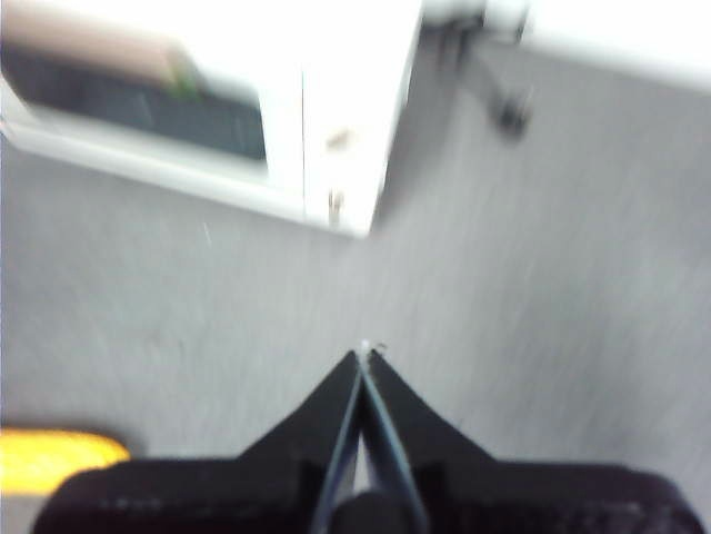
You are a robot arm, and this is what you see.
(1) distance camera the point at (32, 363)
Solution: 418 mm
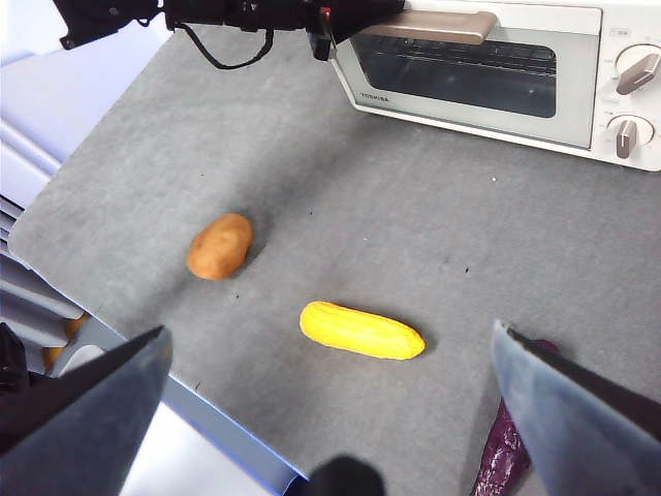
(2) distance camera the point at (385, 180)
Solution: 587 mm
